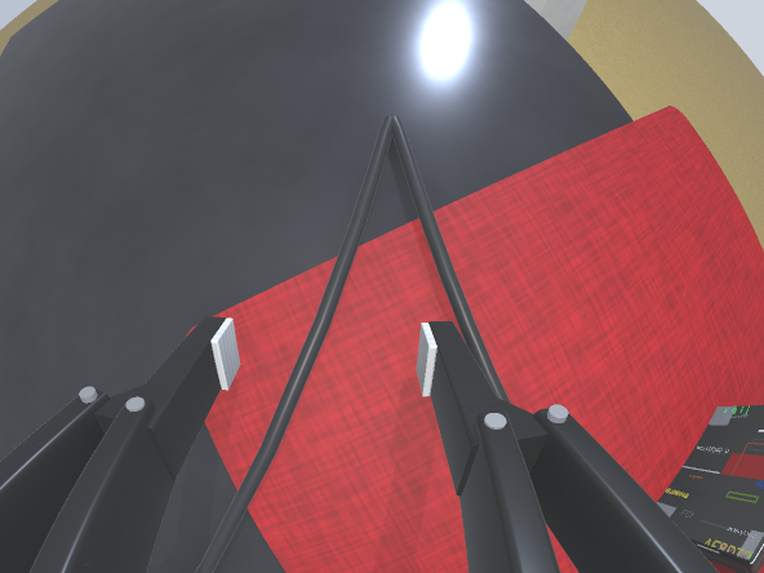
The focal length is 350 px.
Q: The gripper needs to line up with point (520,112); what side-to-side move does that take?
A: right by 91 mm
Q: How far in the gripper's pointing direction does point (520,112) lie beyond the fingertips?
A: 70 mm
Q: Up or down, and how much, to bring the fingers in line with point (520,112) in the wrist camera picture?
A: up by 83 mm
